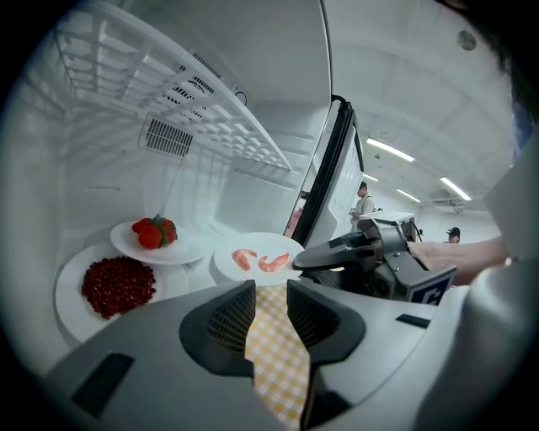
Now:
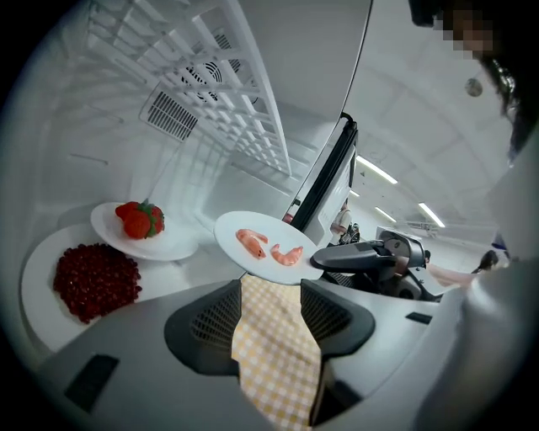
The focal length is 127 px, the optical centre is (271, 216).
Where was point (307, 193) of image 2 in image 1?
[313, 184]
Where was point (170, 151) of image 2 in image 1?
[174, 169]
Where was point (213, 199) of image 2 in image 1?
[223, 205]
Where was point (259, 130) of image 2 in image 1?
[243, 133]
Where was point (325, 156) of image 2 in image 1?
[325, 143]
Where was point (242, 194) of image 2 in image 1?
[248, 196]
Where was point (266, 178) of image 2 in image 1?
[268, 177]
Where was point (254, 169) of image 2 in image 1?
[255, 170]
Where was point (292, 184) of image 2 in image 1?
[295, 178]
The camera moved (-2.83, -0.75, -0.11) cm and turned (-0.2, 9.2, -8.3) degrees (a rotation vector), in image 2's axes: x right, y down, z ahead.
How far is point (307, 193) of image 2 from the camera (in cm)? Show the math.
In image 1: (313, 184)
Lens distortion: small
With the camera's turn undone = (313, 184) rotated by (0.2, -9.2, 8.3) degrees = (295, 190)
Disparity in x = 295 - 307 = -12 px
Pixels from centre = 295 - 271 = 24 px
Depth = (focal length * move right - pixels from centre * move ahead) / disparity = (127 * (-2.83) - 24 * (-0.11)) / (-12) = (-359.41 - (-2.64)) / (-12) = -356.77 / (-12) = 29.7 cm
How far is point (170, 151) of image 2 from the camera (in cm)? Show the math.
In image 1: (174, 169)
Lens distortion: too large to triangulate
Depth by eye: about 17.7 cm
